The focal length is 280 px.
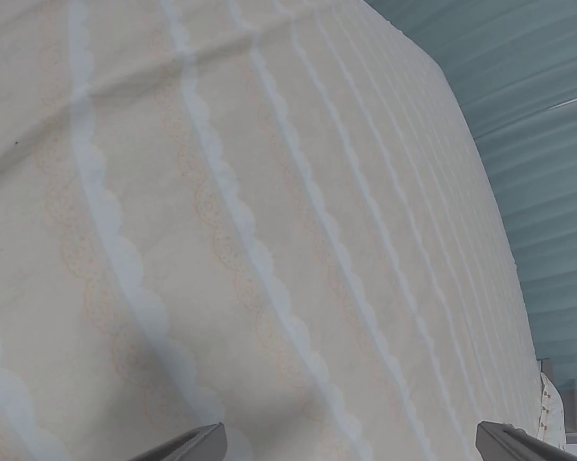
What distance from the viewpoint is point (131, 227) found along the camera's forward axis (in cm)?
14.3

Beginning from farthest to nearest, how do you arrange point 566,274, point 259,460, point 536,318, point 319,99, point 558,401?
point 536,318
point 566,274
point 558,401
point 319,99
point 259,460

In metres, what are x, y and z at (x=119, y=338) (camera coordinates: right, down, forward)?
(-0.083, 0.047, 0.119)

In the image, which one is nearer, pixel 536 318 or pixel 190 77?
pixel 190 77

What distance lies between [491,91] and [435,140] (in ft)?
3.195

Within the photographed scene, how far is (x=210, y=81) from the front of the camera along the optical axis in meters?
0.206

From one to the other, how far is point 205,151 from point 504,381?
0.693 m

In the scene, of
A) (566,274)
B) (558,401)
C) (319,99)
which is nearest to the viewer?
(319,99)

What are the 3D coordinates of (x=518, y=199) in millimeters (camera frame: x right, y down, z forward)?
(1081, -213, 1061)

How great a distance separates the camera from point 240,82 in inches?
8.85

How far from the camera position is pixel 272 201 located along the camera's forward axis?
0.205m

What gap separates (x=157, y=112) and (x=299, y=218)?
0.122m

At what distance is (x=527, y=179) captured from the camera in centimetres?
101.6

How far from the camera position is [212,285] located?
0.157 metres

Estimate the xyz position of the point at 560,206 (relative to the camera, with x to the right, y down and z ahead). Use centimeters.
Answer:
(122.4, -19.2, 91.3)

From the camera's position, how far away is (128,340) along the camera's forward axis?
12.1cm

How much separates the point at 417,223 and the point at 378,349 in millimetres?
193

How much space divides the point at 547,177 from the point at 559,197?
110 mm

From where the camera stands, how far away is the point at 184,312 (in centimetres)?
14.3

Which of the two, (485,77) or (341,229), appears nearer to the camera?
(341,229)

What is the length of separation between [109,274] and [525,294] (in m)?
1.643

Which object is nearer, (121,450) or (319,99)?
(121,450)

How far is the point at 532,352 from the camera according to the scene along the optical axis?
0.774 metres
